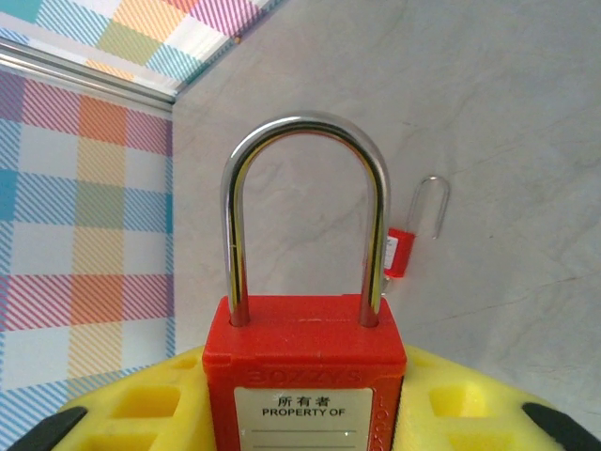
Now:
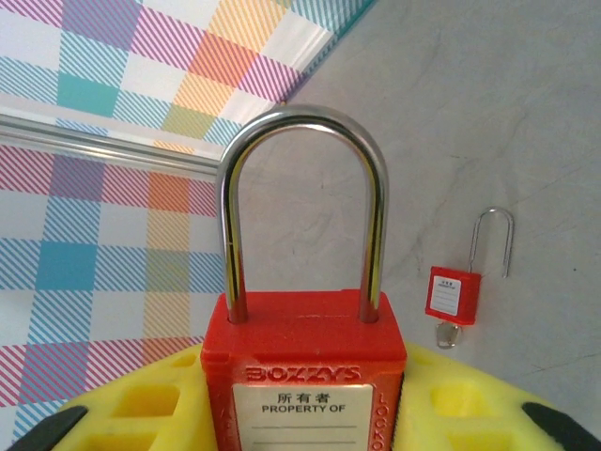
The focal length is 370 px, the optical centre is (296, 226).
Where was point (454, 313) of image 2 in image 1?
[389, 267]
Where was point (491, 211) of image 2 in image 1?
[431, 179]
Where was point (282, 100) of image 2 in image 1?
[236, 35]
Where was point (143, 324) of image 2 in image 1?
[72, 260]
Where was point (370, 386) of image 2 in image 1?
moved
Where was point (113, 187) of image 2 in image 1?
[36, 107]
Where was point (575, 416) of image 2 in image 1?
[471, 353]
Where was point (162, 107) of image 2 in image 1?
[99, 22]
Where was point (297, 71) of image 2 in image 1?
[256, 6]
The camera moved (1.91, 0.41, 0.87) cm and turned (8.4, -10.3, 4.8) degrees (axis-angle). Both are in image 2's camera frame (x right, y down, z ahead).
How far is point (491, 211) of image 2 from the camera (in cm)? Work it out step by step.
Same point in image 1: (431, 179)
Lens distortion: small
With the camera's turn undone = (431, 179) rotated by (-8.4, 10.3, -4.8) degrees = (508, 217)
Shift in x = 508 - 491 = 17 px
Pixels from centre = 508 - 296 = 212 px
Depth = (focal length * move right - pixels from centre * move ahead) / shift = (370 * 1.91 - 212 * 0.87) / 17 = (706.7 - 184.44) / 17 = 522.26 / 17 = 30.7 cm
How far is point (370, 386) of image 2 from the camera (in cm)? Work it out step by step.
Same point in image 1: it moved, so can't triangulate
Estimated depth ≈ 7.0 cm
